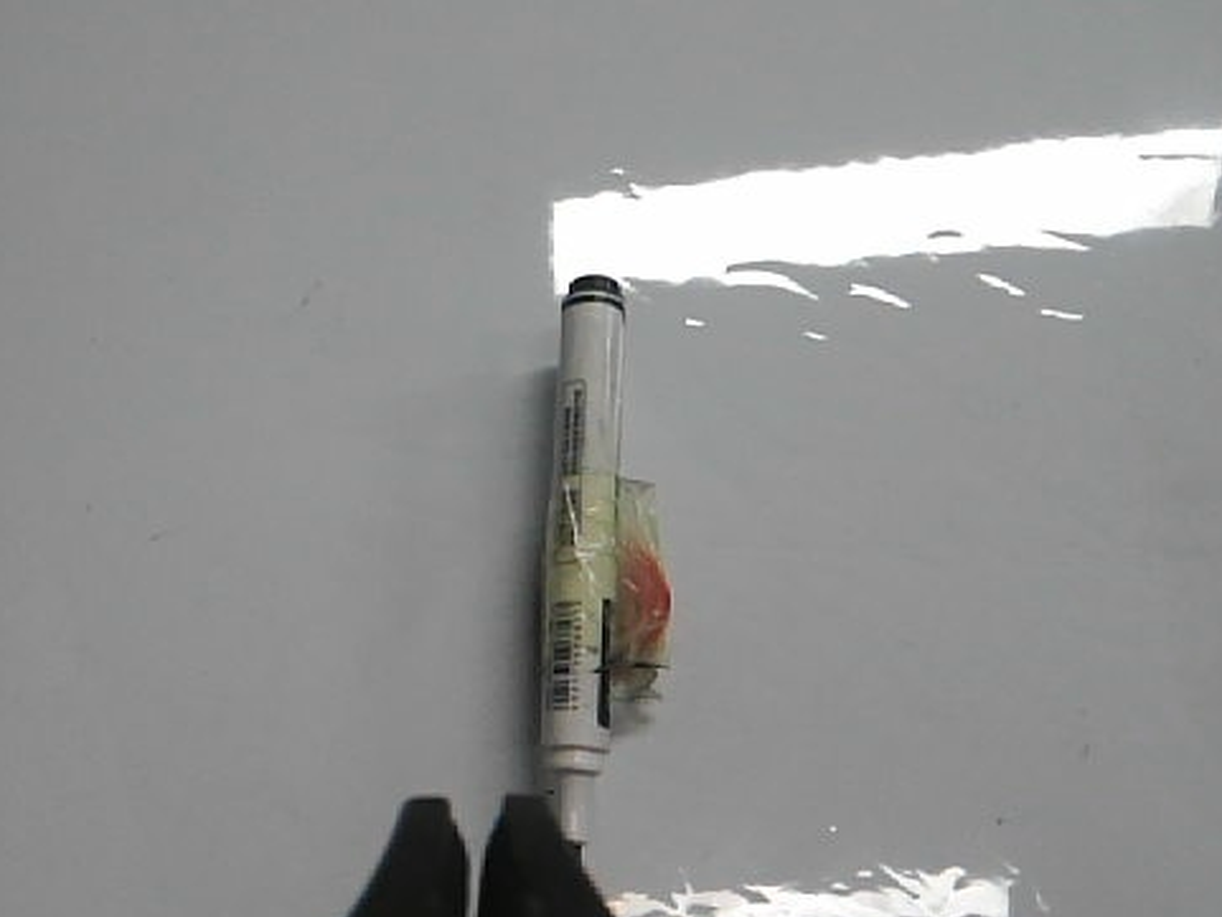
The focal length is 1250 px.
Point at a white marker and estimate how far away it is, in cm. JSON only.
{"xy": [583, 524], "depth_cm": 27.7}
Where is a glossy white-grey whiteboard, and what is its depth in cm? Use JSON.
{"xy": [107, 316], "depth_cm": 31.8}
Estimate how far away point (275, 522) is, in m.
0.302
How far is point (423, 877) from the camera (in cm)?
9.5
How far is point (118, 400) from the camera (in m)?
0.311
